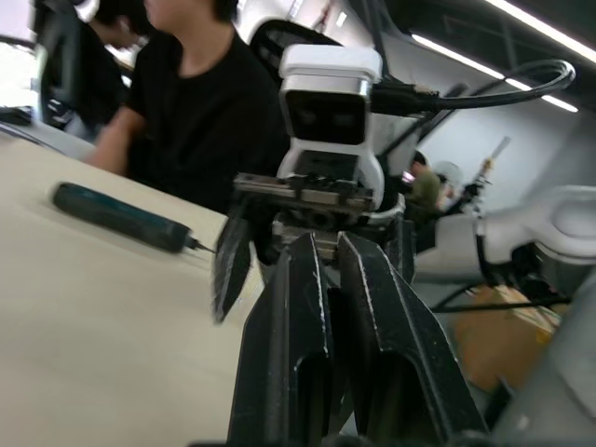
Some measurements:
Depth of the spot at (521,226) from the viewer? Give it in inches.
approx. 11.6 in
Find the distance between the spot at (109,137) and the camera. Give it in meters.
approx. 0.865 m
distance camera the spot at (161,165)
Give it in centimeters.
approx. 86.0 cm
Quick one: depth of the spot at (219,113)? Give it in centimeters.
approx. 82.5 cm
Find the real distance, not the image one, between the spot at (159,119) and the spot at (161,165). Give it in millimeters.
approx. 106 mm
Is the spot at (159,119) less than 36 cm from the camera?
no
